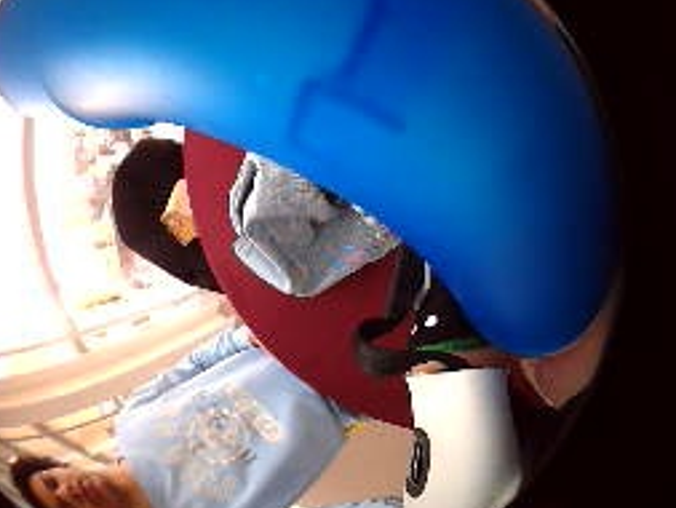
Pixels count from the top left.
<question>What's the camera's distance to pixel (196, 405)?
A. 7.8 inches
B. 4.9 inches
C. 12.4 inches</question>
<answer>C</answer>
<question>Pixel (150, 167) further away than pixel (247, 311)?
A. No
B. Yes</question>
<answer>B</answer>
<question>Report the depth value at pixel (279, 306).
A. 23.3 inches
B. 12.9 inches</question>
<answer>B</answer>
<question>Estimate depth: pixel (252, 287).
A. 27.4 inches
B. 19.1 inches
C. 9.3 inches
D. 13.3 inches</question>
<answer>D</answer>
